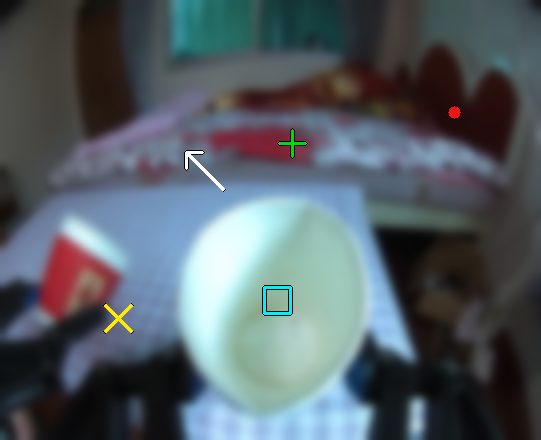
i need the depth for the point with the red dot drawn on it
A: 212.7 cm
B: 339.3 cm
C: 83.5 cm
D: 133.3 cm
C
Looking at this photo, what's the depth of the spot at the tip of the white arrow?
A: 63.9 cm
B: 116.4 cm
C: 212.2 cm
A
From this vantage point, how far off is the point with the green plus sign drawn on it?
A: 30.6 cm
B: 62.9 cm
B
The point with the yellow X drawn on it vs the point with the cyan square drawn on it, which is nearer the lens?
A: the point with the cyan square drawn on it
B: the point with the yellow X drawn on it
A
